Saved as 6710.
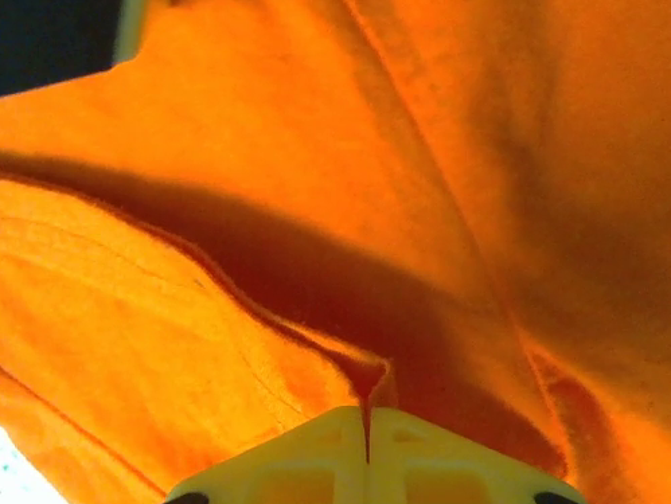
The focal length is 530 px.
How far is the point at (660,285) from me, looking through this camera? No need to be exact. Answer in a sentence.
It's about 4 inches away.
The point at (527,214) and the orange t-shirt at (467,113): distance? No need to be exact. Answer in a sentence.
They're about 1 inch apart.
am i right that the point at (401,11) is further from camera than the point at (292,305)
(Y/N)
N.
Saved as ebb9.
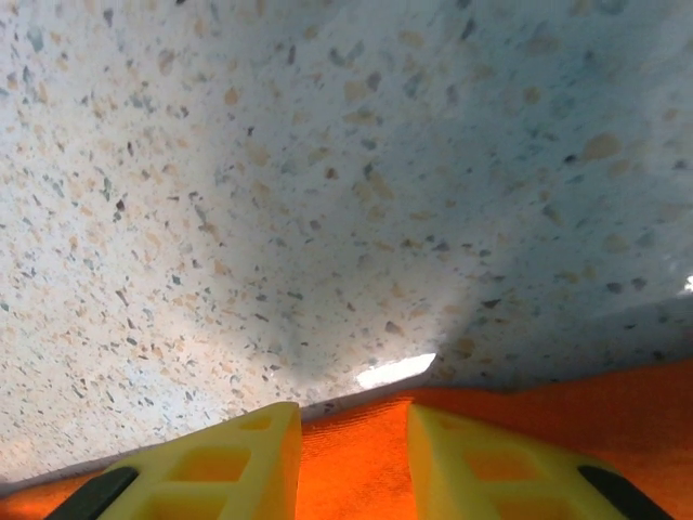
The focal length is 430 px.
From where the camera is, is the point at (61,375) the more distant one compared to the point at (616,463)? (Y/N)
Y.
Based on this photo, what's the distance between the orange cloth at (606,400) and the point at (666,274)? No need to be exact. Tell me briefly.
Approximately 1 inch.
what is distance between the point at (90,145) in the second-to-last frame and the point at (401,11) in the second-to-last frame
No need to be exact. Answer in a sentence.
That's roughly 4 inches.
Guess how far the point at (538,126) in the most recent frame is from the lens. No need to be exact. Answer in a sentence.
It's about 2 inches away.
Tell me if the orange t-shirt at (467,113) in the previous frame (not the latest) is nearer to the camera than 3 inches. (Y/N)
N.
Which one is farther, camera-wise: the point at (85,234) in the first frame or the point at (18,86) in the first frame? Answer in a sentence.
I'd go with the point at (85,234) in the first frame.
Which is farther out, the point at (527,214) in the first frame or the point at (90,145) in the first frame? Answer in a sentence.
The point at (90,145) in the first frame is deeper.
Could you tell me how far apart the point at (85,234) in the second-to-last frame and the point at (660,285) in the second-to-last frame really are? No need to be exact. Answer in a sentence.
I'd say 6 inches.
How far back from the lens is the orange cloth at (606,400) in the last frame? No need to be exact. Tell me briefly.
Approximately 3 inches.
